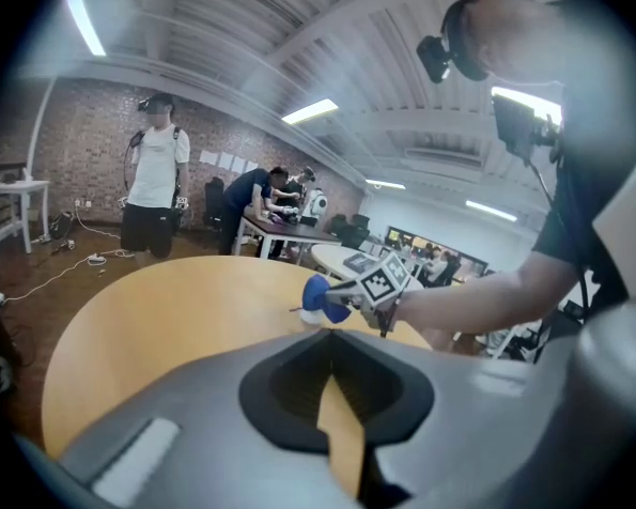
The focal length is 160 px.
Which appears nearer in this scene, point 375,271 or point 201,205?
point 375,271

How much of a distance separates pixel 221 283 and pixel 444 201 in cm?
525.7

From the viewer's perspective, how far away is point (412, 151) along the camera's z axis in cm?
244.1

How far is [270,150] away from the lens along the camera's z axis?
2.977 metres

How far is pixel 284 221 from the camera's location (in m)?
2.138

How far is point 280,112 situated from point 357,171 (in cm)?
254.5

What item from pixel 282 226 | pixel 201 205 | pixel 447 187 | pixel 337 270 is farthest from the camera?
pixel 447 187

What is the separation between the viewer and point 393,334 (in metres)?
0.486

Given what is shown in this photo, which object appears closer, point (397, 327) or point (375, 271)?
point (375, 271)

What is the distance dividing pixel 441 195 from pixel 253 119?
16.398 feet

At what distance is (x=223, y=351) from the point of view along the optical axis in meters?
0.270

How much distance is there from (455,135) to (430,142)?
1.892ft

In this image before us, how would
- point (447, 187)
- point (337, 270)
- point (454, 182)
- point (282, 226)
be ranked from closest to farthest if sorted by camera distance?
point (337, 270) → point (282, 226) → point (454, 182) → point (447, 187)

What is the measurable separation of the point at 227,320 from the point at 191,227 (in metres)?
3.108

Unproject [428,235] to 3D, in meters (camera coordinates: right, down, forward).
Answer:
(3.206, -0.547, 4.119)

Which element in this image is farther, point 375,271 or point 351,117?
point 351,117

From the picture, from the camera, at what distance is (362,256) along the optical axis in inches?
44.61

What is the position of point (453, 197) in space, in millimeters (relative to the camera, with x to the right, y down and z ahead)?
(3751, -1595, 3508)

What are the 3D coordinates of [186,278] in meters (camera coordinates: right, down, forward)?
(-0.411, 0.075, 0.425)

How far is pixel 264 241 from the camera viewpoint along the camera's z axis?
1426 mm

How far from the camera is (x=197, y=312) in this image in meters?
0.331

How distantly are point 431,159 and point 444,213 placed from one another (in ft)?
7.421

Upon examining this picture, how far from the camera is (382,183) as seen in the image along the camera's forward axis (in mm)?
4148
